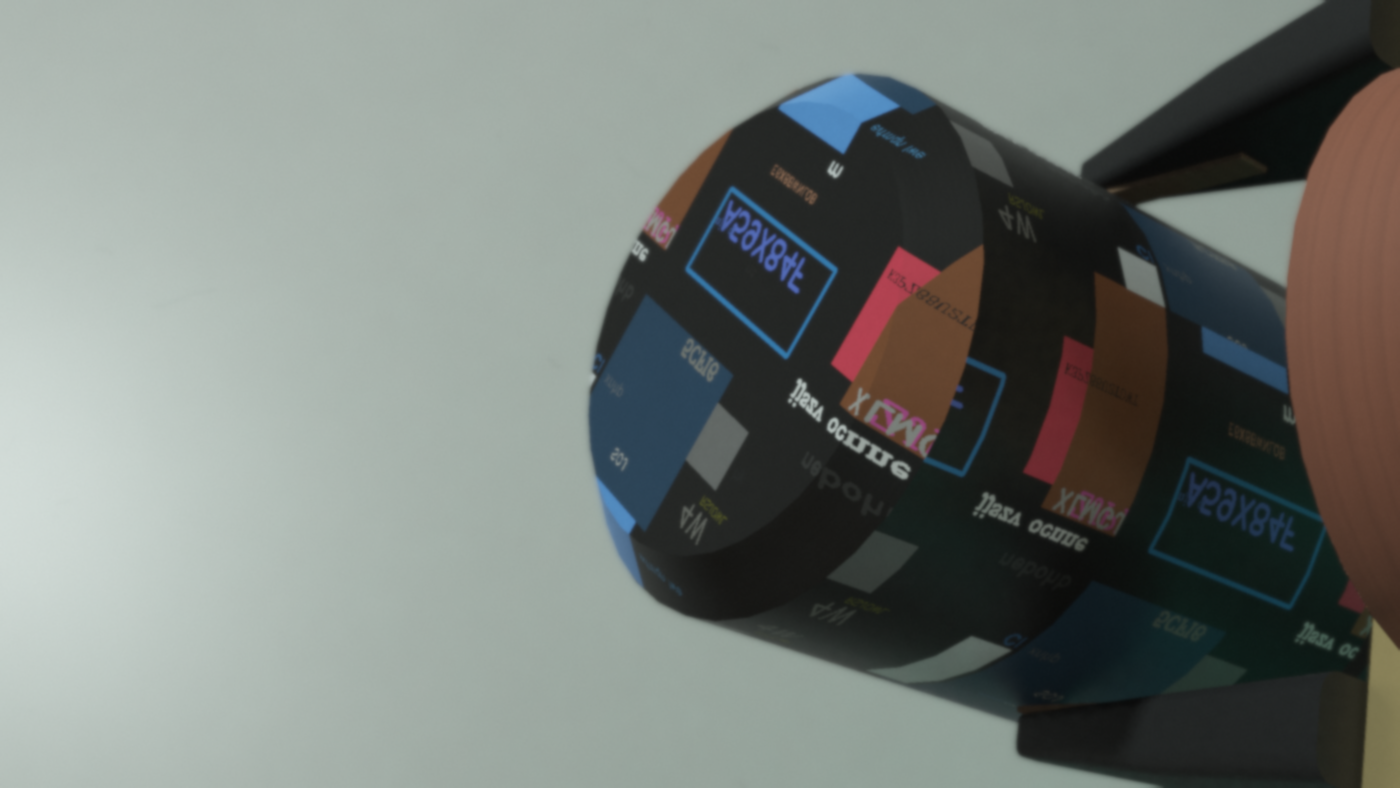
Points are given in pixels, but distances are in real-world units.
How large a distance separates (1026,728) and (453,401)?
0.865 metres

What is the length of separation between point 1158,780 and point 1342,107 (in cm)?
8.0

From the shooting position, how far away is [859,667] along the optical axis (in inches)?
10.55

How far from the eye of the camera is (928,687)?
273 millimetres

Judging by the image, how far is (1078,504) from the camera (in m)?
0.249

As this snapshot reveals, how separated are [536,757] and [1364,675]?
79.3 cm

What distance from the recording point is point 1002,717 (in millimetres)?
288

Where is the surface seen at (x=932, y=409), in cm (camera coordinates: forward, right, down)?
(23.6, 2.4, 0.2)

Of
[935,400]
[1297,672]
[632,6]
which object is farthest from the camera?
[632,6]

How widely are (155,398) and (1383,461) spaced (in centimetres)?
96.7

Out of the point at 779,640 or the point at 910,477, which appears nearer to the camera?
the point at 910,477

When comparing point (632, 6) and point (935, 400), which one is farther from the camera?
point (632, 6)

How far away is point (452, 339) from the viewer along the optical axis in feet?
3.720

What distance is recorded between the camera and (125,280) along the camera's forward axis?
3.749 feet

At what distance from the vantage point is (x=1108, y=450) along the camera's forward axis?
24.9cm

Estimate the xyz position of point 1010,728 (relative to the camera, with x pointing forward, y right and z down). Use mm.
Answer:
(1063, 147, 158)

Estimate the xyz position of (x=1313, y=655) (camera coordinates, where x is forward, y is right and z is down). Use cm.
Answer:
(27.8, 7.6, 3.2)

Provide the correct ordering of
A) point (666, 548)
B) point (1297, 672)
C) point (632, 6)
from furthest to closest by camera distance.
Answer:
point (632, 6) → point (1297, 672) → point (666, 548)

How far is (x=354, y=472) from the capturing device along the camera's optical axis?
3.627 ft

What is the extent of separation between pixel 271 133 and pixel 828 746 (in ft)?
1.415

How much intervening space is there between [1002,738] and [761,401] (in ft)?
2.746

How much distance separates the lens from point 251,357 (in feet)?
3.700
